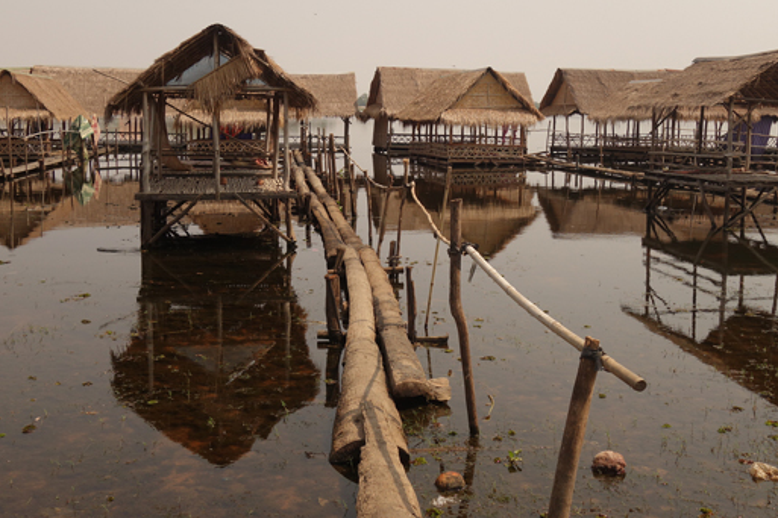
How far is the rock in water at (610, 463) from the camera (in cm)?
584.8
